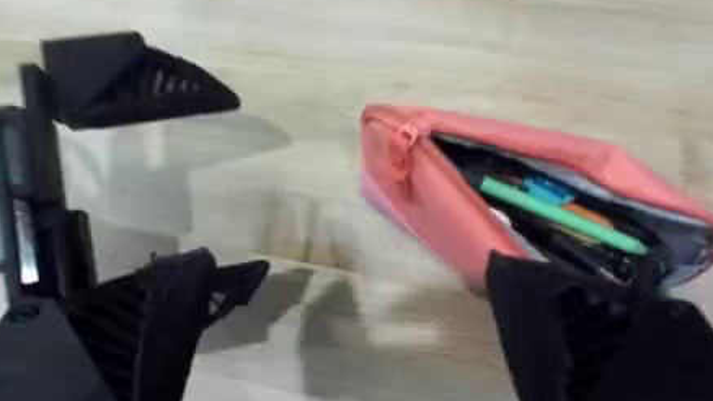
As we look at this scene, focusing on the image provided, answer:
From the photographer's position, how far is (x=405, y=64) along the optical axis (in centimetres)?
45.9

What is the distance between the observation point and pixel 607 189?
13.56 inches

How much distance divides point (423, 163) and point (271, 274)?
154mm

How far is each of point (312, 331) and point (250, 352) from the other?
48 mm

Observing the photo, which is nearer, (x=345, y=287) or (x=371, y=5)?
(x=345, y=287)

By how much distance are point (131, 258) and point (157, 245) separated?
0.02 m

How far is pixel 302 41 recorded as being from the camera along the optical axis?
0.48 metres

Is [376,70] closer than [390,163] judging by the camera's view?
No

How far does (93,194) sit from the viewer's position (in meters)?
0.47

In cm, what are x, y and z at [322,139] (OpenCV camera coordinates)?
(-2.6, -4.6, 45.5)

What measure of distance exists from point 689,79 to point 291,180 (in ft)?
0.96

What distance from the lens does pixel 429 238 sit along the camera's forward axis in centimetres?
39.3

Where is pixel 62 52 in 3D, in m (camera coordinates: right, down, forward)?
(-0.155, -0.078, 0.315)

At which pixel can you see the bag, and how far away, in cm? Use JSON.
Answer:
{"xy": [535, 215], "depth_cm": 38.4}

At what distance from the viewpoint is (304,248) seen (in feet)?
1.44

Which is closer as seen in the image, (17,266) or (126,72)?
(17,266)

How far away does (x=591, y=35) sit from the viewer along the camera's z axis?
443 mm

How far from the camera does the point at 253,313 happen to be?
0.43 m
